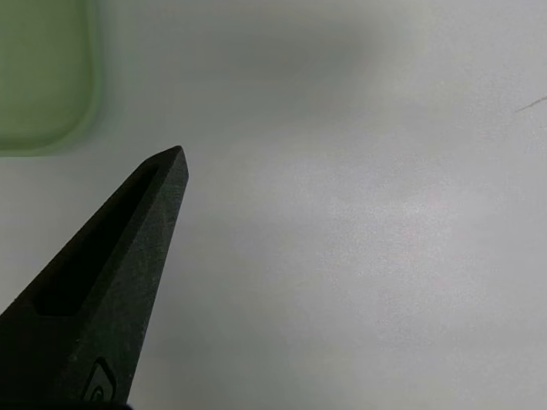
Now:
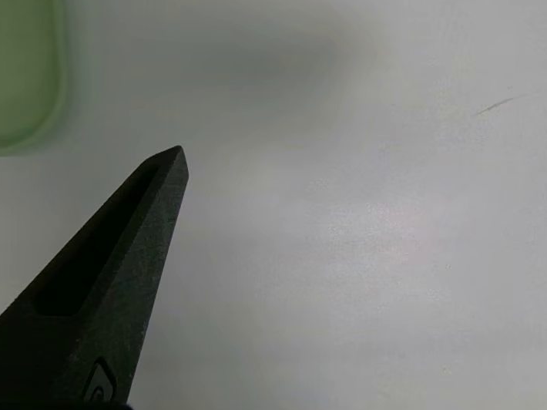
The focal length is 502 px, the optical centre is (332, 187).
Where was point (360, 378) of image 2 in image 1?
[388, 375]
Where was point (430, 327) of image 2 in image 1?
[460, 327]
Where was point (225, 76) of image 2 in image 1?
[255, 75]
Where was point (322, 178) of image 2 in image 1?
[352, 176]
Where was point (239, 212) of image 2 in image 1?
[269, 210]
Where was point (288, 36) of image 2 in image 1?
[319, 33]
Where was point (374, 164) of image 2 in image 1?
[405, 163]
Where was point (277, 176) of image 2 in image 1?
[307, 174]
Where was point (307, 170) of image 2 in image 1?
[337, 169]
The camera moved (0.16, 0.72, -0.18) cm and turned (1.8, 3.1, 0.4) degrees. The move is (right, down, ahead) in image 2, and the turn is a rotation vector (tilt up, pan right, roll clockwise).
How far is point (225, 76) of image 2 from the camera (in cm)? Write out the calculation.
Match in image 1: (255, 75)
Lens distortion: small
Without the rotation = (255, 75) rotated by (-1.8, -3.1, -0.4) degrees = (227, 91)
Shift in y = 91 − 76 = 15 px
Pixels from centre = 91 − 187 = -96 px
Depth = (focal length × move down − pixels from centre × move ahead) / shift = (502 × 0.72 − (-96) × (-0.18)) / 15 = (361.44 − 17.28) / 15 = 344.16 / 15 = 22.9 cm
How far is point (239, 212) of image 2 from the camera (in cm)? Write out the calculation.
Match in image 1: (269, 210)
Lens distortion: small
Without the rotation = (269, 210) rotated by (-1.8, -3.1, -0.4) degrees = (241, 227)
Shift in y = 227 − 212 = 15 px
Pixels from centre = 227 − 187 = 40 px
Depth = (focal length × move down − pixels from centre × move ahead) / shift = (502 × 0.72 − 40 × (-0.18)) / 15 = (361.44 − (-7.2)) / 15 = 368.64 / 15 = 24.6 cm
